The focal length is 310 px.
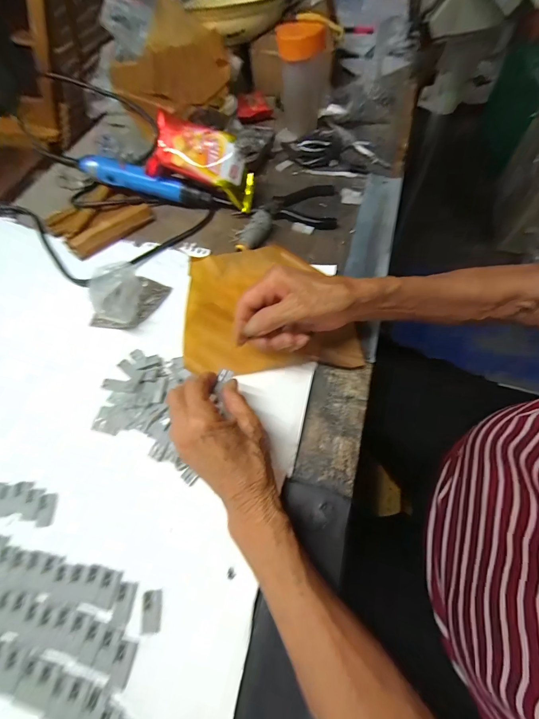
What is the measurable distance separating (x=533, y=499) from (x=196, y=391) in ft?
0.855

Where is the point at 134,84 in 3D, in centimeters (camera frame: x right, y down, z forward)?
(-24.7, -50.2, 57.1)

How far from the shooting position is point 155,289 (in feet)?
1.298

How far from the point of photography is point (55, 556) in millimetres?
268

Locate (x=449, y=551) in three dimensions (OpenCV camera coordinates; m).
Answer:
(0.163, 0.174, 0.283)

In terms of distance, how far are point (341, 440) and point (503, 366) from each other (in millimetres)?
823

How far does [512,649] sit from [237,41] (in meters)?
0.948

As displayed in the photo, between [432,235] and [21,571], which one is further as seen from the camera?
[432,235]

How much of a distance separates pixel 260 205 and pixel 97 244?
0.254m

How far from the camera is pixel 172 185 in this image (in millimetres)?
477

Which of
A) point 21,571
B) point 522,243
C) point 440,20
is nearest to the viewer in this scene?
point 21,571

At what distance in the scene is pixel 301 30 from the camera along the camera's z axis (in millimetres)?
491

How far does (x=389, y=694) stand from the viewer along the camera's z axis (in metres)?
0.184

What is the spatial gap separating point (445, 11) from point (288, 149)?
258mm

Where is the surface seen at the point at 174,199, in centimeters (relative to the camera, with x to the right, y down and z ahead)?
(-14.7, -24.8, 48.3)

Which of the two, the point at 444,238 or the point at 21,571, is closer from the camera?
the point at 21,571

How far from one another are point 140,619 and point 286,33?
77.5 cm

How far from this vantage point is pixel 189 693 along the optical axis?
0.723 ft

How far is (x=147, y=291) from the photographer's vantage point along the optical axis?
391 millimetres

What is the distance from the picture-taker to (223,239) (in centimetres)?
45.2

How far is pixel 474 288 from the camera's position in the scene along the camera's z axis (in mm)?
306

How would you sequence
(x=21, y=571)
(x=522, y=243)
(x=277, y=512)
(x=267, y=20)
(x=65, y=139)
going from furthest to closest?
(x=522, y=243)
(x=65, y=139)
(x=267, y=20)
(x=21, y=571)
(x=277, y=512)

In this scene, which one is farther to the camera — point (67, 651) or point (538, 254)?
point (538, 254)
